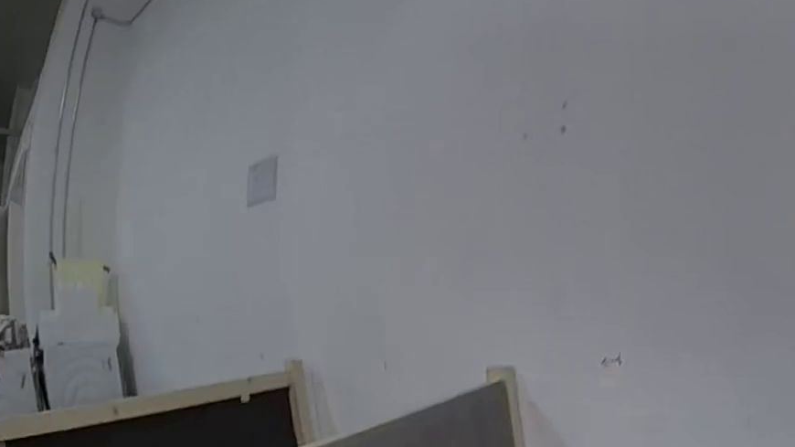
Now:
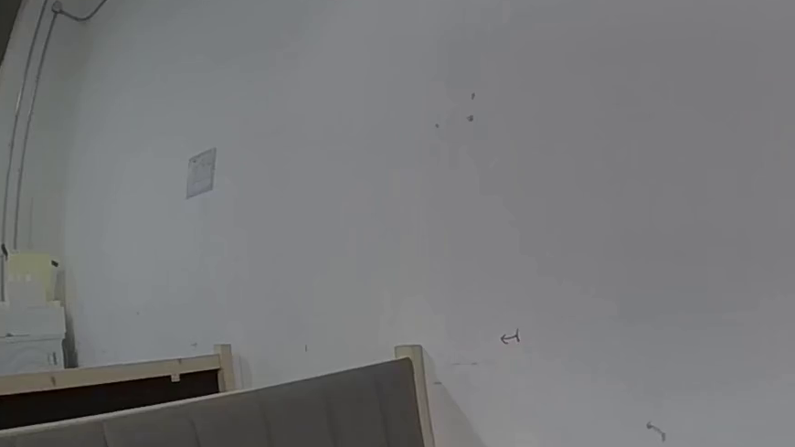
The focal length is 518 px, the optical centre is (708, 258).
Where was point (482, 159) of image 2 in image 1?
[576, 173]
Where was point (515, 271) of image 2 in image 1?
[617, 290]
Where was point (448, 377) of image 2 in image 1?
[542, 398]
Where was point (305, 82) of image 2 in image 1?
[374, 88]
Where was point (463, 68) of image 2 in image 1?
[551, 74]
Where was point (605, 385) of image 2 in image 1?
[712, 407]
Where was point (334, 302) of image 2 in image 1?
[416, 318]
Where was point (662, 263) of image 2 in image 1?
[773, 285]
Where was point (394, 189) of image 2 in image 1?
[479, 203]
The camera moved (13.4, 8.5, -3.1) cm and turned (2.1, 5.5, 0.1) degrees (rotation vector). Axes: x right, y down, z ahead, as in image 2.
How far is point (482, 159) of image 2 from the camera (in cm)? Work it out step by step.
In image 1: (576, 173)
Lens distortion: too large to triangulate
Depth by eye ≈ 117.7 cm
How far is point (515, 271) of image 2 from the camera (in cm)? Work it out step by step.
In image 1: (617, 290)
Lens distortion: too large to triangulate
Depth by eye ≈ 115.9 cm
